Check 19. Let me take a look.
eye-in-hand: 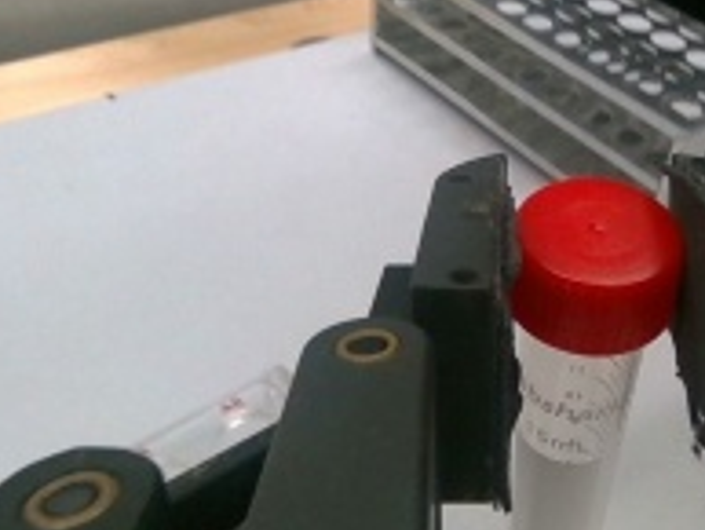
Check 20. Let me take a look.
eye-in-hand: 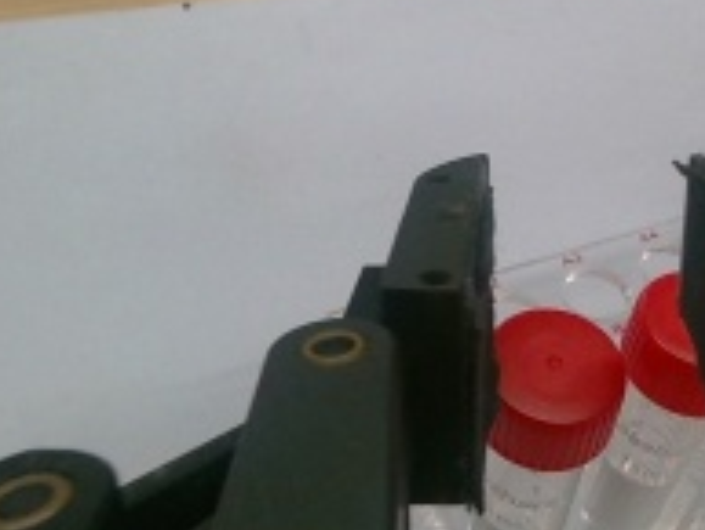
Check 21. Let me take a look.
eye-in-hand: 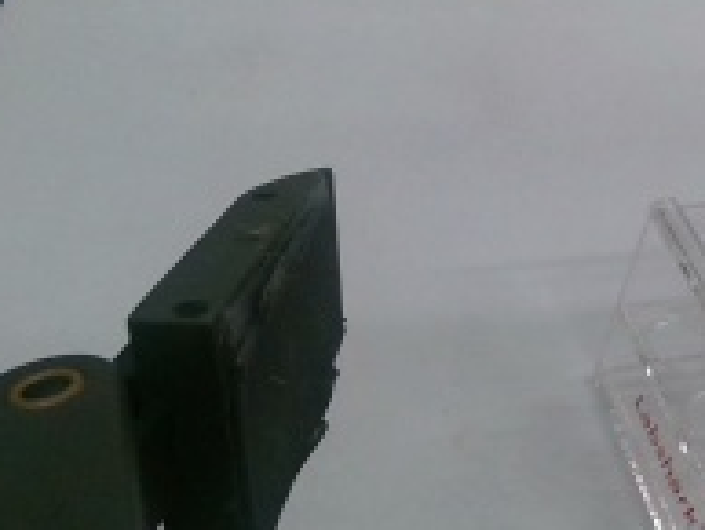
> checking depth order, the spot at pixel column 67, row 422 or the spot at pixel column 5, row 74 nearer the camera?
The nearer one is the spot at pixel column 67, row 422.
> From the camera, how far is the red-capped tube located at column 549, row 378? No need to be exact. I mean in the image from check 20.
91 millimeters from the camera.
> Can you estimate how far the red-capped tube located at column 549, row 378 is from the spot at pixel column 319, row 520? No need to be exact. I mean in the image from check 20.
Roughly 45 millimeters in a straight line.
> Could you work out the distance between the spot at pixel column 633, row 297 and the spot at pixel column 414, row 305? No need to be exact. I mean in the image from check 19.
The distance is about 32 millimeters.
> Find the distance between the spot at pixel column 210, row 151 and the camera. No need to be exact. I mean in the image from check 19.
It's roughly 427 millimeters from the lens.
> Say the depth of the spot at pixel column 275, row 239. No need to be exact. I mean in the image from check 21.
It's about 84 millimeters away.
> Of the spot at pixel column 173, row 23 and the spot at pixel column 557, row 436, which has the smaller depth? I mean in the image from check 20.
That's the spot at pixel column 557, row 436.
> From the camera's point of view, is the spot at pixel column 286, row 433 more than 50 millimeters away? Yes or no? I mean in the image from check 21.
yes
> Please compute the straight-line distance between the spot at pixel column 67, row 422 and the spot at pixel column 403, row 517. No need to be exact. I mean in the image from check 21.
Looks like 157 millimeters.
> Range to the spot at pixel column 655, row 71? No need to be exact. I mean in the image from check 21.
The camera is 344 millimeters from the spot at pixel column 655, row 71.
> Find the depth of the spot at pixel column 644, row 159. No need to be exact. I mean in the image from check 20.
334 millimeters or so.
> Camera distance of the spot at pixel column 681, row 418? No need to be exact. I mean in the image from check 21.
That's 191 millimeters.
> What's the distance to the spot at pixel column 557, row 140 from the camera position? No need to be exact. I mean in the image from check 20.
The depth is 343 millimeters.
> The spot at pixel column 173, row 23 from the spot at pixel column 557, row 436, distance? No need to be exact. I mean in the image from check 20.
Close to 368 millimeters.
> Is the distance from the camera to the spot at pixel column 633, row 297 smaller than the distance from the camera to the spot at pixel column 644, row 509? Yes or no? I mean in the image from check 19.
yes
